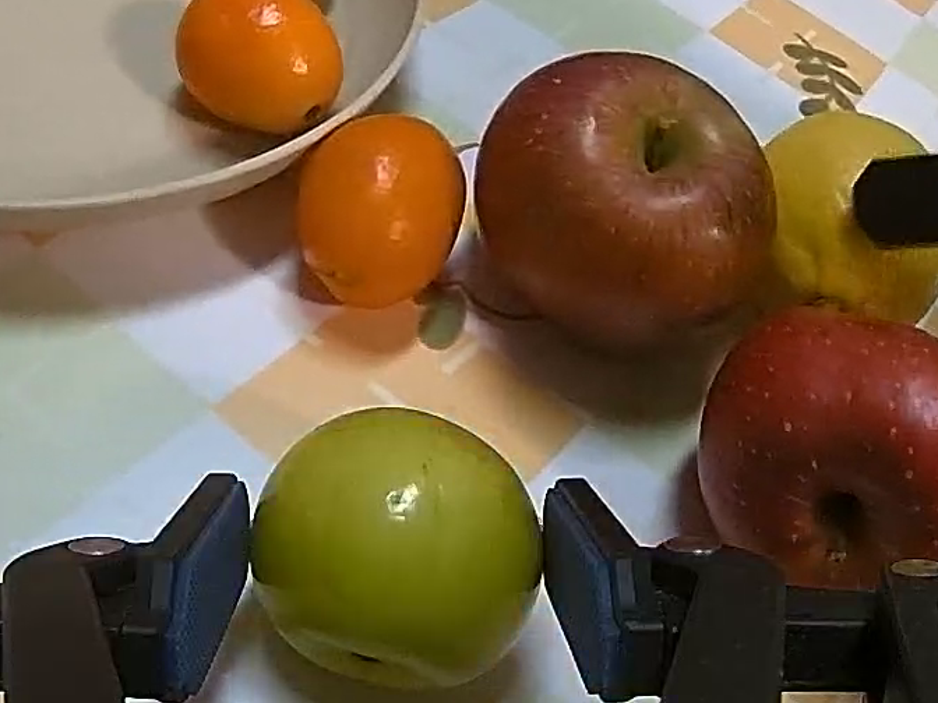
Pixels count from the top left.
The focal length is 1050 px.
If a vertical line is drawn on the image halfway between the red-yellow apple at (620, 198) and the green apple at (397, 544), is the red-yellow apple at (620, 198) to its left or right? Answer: right
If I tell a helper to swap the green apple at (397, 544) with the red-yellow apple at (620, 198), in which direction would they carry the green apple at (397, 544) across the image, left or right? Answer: right
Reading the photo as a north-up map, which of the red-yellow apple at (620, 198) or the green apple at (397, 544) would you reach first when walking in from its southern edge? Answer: the green apple
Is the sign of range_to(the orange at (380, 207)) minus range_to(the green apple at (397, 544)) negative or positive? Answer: positive
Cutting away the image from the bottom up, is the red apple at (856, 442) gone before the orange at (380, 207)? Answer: yes
